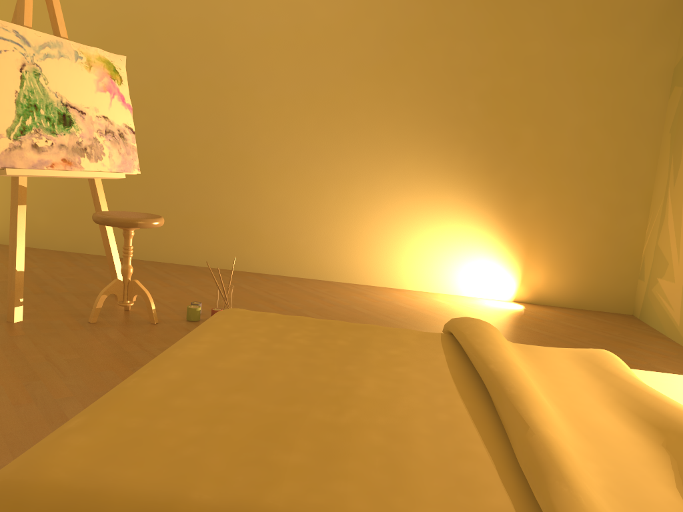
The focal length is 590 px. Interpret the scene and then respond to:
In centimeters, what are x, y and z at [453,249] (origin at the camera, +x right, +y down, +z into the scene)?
(86, -5, 454)

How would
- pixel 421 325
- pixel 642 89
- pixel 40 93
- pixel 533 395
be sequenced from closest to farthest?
pixel 533 395 → pixel 40 93 → pixel 421 325 → pixel 642 89

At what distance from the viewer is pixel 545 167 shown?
438cm

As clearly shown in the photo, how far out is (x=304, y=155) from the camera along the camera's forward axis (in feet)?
15.0

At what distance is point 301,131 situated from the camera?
4.55m

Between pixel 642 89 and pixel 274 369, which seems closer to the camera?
pixel 274 369

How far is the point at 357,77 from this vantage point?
4.44 m

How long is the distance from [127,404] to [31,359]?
1.61 m

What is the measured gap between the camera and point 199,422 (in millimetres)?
1035

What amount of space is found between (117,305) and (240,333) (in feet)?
6.71

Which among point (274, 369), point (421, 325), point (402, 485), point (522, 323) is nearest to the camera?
point (402, 485)

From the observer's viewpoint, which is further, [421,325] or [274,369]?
[421,325]

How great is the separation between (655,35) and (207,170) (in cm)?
343

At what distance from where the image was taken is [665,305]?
155 inches

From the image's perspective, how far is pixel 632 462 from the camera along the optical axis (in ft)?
3.41

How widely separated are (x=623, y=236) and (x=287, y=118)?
2673 millimetres

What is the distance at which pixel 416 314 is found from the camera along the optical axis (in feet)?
12.6

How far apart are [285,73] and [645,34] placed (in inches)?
102

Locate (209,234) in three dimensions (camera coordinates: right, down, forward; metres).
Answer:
(-1.06, -0.17, 4.73)

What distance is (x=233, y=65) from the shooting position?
14.9 feet

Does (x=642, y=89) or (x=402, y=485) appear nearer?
(x=402, y=485)

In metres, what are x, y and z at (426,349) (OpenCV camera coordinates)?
(0.23, 0.25, 1.60)

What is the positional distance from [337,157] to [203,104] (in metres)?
1.13
